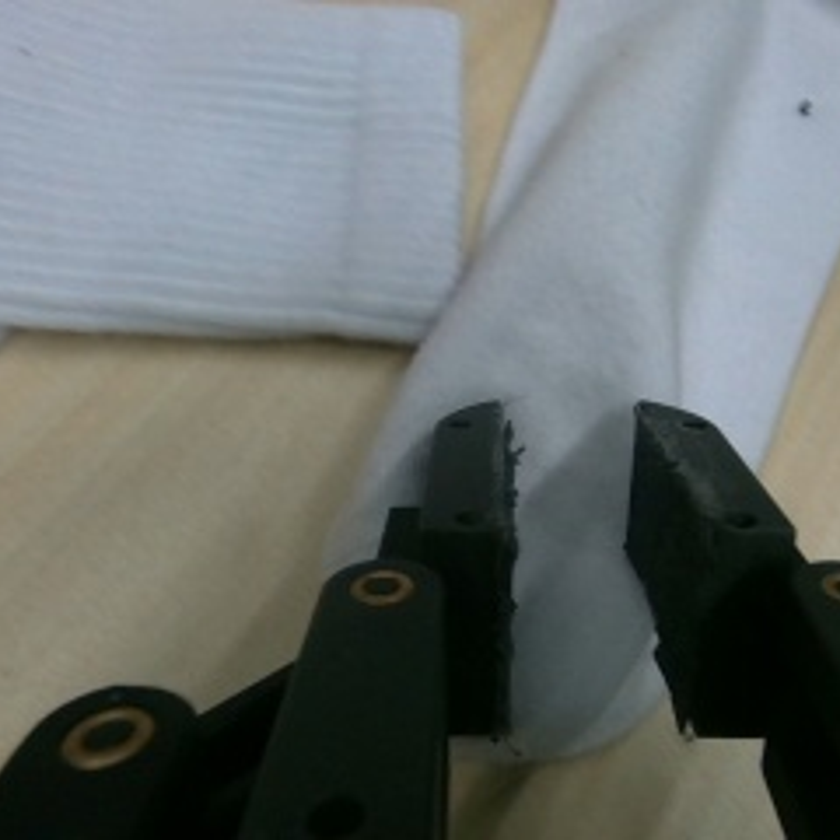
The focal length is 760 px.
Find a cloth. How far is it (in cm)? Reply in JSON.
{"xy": [719, 113], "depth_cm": 14.9}
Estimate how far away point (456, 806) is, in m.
0.103
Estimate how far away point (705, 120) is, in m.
0.142
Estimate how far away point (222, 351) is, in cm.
12.6
